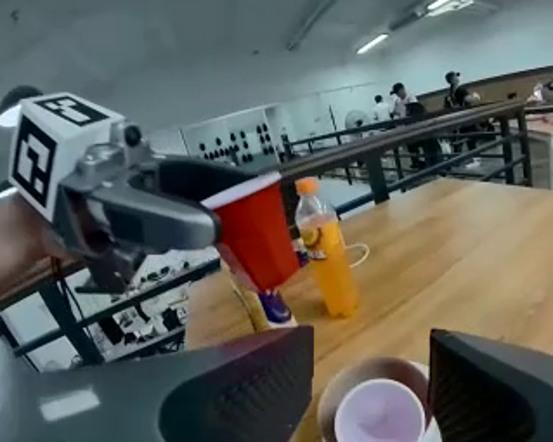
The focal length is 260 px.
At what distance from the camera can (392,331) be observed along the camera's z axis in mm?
350

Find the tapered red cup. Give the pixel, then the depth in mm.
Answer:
[257, 233], 184 mm

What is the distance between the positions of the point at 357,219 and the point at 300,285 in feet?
1.157

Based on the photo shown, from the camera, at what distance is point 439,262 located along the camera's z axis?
17.56 inches

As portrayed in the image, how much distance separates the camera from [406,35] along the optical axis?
466.9 cm

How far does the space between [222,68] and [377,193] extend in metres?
6.073

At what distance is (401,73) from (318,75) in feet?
6.526

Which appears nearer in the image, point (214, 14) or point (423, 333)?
point (423, 333)

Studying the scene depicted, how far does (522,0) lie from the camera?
2339 mm

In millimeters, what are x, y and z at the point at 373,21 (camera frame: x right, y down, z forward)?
(1804, -4372, 4530)

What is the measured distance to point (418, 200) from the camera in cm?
78.9

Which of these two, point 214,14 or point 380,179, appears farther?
point 214,14

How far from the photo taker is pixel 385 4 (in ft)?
12.576

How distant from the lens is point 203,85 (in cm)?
583.0

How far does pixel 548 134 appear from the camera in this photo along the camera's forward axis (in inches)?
40.97

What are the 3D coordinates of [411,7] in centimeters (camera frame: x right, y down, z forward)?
(232.8, -426.6, 373.7)

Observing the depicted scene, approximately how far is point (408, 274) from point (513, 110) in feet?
5.115

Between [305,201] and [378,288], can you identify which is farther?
[378,288]
